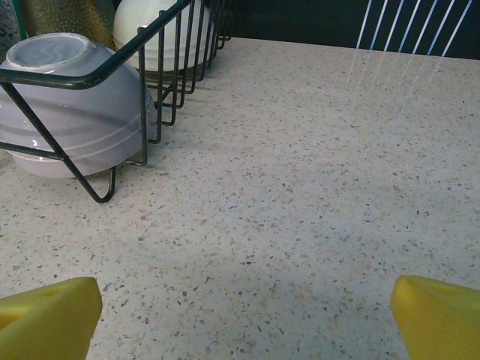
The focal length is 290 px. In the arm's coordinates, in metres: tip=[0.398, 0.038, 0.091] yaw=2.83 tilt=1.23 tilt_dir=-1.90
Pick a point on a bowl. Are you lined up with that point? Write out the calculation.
Bowl: at (94, 121)
Where the gripper would land, going straight down: (242, 358)
Gap right in the image ~ -0.096 m
Gap up in the image ~ 0.121 m
Image right, in the arm's axes = (cos(yaw), sin(yaw)) = (cos(2.83), sin(2.83)) = (-0.952, 0.307)
Image up, in the arm's axes = (-sin(yaw), cos(yaw)) = (-0.307, -0.952)
Move = gap right * image right + gap up * image up = -0.096 * (-0.952, 0.307) + 0.121 * (-0.307, -0.952) = (0.054, -0.145) m
New position = tip + move = (0.398, 0.038) + (0.054, -0.145) = (0.452, -0.107) m
Distance to move = sqrt(0.054**2 + (-0.145)**2) = 0.155 m
Lined up (within 0.02 m)? 0.155 >= 0.02, so no
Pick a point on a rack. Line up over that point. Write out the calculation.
Rack: at (174, 86)
Where the gripper would land, going straight down: (242, 358)
Gap right in the image ~ -0.063 m
Gap up in the image ~ 0.217 m
Image right, in the arm's axes = (cos(yaw), sin(yaw)) = (cos(2.83), sin(2.83)) = (-0.952, 0.307)
Image up, in the arm's axes = (-sin(yaw), cos(yaw)) = (-0.307, -0.952)
Move = gap right * image right + gap up * image up = -0.063 * (-0.952, 0.307) + 0.217 * (-0.307, -0.952) = (-0.007, -0.226) m
New position = tip + move = (0.398, 0.038) + (-0.007, -0.226) = (0.391, -0.188) m
Distance to move = sqrt((-0.007)**2 + (-0.226)**2) = 0.226 m
Already lined up (within 0.02 m)? 0.226 >= 0.02, so no
